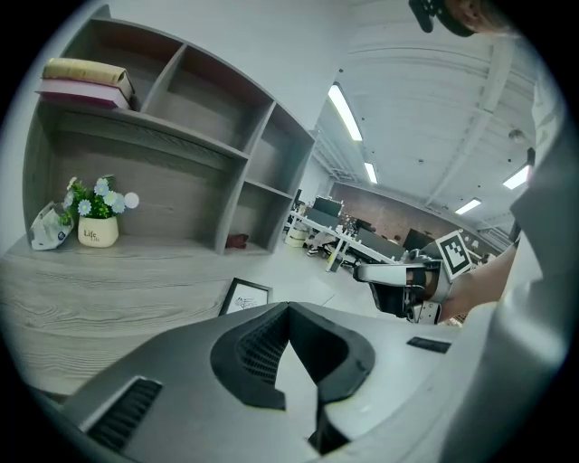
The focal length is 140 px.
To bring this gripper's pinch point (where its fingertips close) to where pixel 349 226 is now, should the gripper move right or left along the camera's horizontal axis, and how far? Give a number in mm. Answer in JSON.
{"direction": "right", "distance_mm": 1232}

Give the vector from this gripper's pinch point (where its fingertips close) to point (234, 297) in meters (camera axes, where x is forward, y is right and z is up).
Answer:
(0.180, -0.138, -0.104)

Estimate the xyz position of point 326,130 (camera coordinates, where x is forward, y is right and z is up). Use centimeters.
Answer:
(287.3, 89.5, 249.1)

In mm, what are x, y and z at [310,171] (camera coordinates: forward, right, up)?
(4530, 728, 2095)

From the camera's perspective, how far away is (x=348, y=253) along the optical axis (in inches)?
135.92

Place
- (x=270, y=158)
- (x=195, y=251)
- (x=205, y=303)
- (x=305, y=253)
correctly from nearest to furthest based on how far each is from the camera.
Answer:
(x=205, y=303), (x=195, y=251), (x=270, y=158), (x=305, y=253)

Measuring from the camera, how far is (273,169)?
61.1cm

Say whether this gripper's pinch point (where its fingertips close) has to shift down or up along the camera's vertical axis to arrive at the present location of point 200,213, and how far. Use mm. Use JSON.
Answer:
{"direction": "up", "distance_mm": 118}

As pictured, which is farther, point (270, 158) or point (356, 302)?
point (356, 302)

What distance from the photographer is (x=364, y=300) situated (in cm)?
192.8

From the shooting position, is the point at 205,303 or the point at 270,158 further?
the point at 270,158

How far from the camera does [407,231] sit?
3.87 m

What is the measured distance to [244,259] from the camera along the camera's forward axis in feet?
1.62

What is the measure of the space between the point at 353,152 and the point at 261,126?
4.01m

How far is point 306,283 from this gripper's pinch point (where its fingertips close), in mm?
413

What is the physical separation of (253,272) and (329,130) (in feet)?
12.12

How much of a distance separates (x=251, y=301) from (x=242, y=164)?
40.6 centimetres

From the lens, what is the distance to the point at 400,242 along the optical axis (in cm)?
393.6

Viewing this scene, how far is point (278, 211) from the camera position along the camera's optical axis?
0.65 meters

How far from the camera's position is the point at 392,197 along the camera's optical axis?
4.27m

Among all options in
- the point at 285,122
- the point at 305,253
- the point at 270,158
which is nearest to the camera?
the point at 285,122

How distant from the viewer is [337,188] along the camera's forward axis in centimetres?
562.9

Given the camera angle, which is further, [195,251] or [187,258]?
[195,251]

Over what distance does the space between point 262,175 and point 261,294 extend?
48.8 cm

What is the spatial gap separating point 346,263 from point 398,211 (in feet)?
9.90

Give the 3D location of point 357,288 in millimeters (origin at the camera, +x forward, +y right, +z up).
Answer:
(2338, 1298, -1102)

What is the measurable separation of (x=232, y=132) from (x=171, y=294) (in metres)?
0.54
